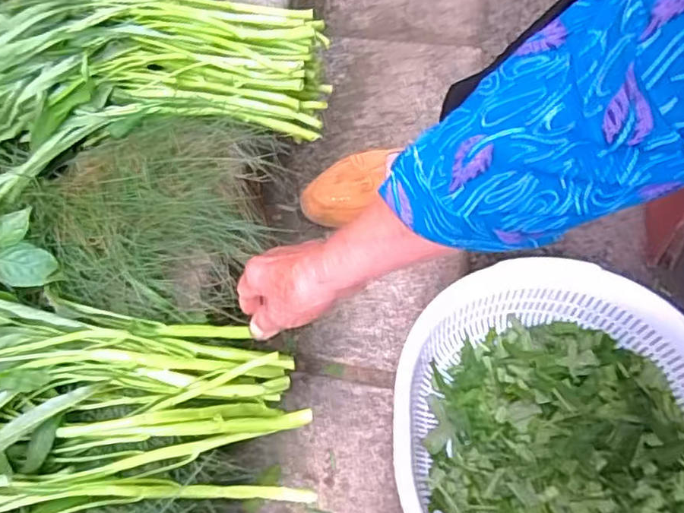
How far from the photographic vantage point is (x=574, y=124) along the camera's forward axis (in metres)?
0.281

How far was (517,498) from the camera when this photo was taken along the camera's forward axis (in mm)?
584

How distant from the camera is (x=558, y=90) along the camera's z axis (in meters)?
0.281

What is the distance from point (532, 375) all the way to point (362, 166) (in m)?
0.288

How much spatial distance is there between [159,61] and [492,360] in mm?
468

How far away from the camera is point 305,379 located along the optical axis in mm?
655

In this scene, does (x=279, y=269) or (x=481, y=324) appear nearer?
(x=279, y=269)

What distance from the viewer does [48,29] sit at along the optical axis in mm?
614

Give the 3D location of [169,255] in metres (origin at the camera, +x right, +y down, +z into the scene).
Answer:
(-0.165, -0.001, 0.564)

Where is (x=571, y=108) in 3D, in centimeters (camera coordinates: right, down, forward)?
(10.0, -6.6, 27.9)

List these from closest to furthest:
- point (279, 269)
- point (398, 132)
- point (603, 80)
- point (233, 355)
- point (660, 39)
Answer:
point (660, 39)
point (603, 80)
point (279, 269)
point (233, 355)
point (398, 132)

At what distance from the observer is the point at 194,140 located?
60.8 centimetres

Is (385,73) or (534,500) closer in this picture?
(534,500)

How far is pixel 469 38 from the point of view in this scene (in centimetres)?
88.0

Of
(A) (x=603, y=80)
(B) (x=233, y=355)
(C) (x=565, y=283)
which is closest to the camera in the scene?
(A) (x=603, y=80)

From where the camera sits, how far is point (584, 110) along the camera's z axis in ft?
0.898

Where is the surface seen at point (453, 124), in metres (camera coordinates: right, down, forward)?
(0.059, -0.072, 0.335)

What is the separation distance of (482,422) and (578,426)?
0.275 ft

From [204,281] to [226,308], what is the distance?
0.033 m

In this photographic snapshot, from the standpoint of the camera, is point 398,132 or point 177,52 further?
point 398,132

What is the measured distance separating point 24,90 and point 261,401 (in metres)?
0.415

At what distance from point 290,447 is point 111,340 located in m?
0.220

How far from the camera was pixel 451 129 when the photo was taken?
0.336 m
